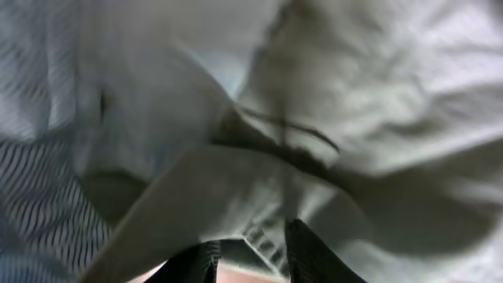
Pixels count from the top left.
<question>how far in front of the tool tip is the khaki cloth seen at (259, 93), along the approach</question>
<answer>33 mm along the approach axis.</answer>
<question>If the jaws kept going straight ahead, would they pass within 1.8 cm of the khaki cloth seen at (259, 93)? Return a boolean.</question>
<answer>False</answer>
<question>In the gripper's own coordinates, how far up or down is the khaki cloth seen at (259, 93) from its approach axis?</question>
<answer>It's 43 mm up in the gripper's frame.</answer>
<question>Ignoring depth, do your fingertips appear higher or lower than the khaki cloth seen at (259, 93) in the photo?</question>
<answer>In the photo, the fingertips appear lower than the khaki cloth seen at (259, 93).</answer>
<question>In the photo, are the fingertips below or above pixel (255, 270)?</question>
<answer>The fingertips appear above pixel (255, 270) in the photo.</answer>
